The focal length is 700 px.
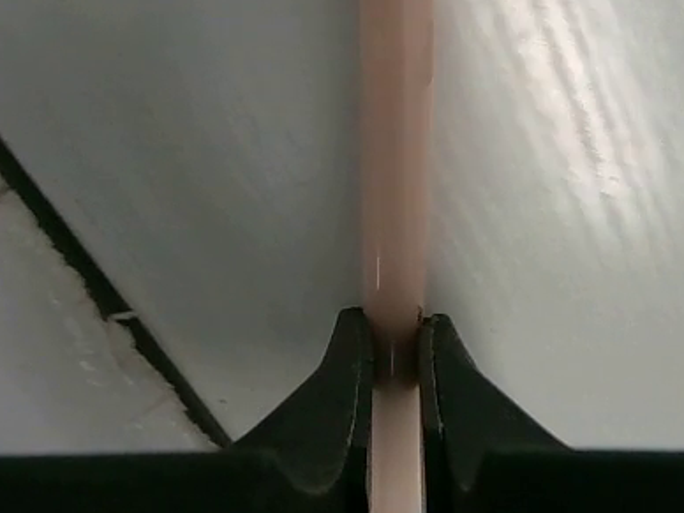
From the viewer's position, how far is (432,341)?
0.124m

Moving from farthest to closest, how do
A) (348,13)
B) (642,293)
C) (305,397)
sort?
(642,293) → (348,13) → (305,397)

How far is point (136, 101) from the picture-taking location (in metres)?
0.133

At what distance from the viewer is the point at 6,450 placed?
17.7 cm

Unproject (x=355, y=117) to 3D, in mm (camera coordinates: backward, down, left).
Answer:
(-131, -26, -3)

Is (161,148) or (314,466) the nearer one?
(314,466)

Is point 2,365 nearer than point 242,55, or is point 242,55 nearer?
point 242,55

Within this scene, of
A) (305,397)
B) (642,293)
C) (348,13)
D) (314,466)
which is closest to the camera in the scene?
(314,466)

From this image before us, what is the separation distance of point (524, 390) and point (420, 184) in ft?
0.190

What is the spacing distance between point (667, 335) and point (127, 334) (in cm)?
11.8

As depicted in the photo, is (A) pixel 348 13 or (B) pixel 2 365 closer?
(A) pixel 348 13

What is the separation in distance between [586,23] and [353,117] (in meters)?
0.046

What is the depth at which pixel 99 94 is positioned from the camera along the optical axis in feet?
0.435

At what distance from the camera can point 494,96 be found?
0.127 meters

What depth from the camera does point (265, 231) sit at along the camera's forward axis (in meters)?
0.143

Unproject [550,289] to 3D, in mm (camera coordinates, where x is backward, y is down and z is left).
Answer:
(-145, 7, -45)

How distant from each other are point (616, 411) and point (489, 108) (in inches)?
3.16

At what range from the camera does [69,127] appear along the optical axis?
136mm

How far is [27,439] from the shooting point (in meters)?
0.170

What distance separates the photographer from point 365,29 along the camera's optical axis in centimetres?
12.0

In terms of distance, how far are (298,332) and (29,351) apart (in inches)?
2.31

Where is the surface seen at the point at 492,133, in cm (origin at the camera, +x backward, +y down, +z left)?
(-13.0, -2.4, -2.9)
